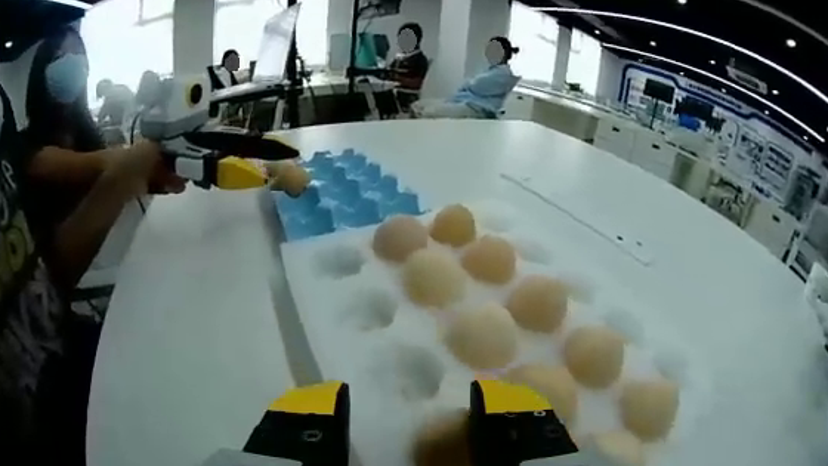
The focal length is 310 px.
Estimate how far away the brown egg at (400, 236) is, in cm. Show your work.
Real span ≈ 4.1 cm
Endpoints: (376, 252), (421, 223)
Span in the image = sqrt((421 - 376)^2 + (252 - 223)^2) = 54 px
Depth = focal length * real span / span in the image = 310 * 4.1 / 54 = 23.5 cm
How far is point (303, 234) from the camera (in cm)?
27.1
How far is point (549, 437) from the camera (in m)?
0.07
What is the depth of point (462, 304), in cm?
19.7
